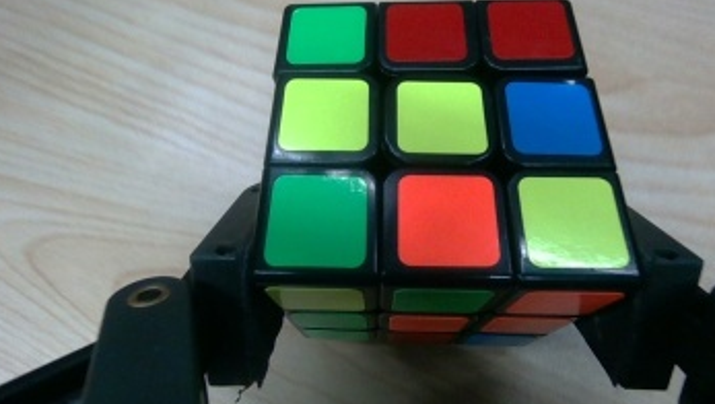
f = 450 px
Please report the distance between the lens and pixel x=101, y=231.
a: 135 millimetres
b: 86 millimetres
a

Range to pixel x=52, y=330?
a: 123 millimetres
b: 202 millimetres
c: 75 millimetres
a

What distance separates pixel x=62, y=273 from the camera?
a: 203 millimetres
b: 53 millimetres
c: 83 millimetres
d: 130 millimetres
d

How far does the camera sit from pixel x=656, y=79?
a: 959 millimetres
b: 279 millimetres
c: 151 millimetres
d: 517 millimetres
c

